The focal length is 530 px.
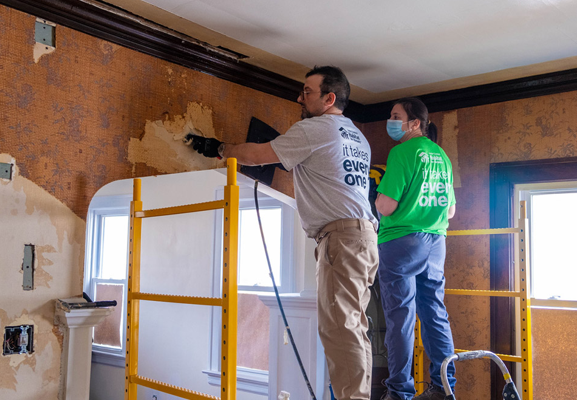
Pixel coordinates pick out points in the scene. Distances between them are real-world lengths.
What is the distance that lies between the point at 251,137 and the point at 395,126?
83 cm

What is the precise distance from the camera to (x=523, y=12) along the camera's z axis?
8.14 feet

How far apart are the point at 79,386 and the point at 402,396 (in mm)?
1511

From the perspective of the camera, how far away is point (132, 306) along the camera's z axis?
8.29ft

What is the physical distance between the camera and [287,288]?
430cm

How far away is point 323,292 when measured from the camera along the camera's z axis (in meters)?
2.22

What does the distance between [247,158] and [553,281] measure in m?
2.20

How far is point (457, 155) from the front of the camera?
147 inches

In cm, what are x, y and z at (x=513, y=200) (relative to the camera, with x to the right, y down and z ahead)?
(150, 0, 354)

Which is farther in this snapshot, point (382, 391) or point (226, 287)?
point (382, 391)

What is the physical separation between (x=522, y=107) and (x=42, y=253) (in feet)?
9.72

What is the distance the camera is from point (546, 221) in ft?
11.3

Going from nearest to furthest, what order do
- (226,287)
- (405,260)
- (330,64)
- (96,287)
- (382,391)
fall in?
(226,287)
(405,260)
(330,64)
(382,391)
(96,287)

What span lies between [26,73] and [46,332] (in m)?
1.07

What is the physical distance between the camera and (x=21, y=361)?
2121 mm

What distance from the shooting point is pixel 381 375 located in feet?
12.4

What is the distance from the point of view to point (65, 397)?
2.22 m

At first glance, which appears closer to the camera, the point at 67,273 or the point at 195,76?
the point at 67,273

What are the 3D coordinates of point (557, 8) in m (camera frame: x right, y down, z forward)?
(1.23, -0.88, 2.44)

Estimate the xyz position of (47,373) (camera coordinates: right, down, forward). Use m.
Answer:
(-0.99, 0.71, 2.19)

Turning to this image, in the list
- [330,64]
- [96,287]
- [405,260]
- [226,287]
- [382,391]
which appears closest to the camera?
[226,287]

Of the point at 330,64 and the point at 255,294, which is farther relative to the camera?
the point at 255,294

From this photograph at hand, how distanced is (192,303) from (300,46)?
156 centimetres
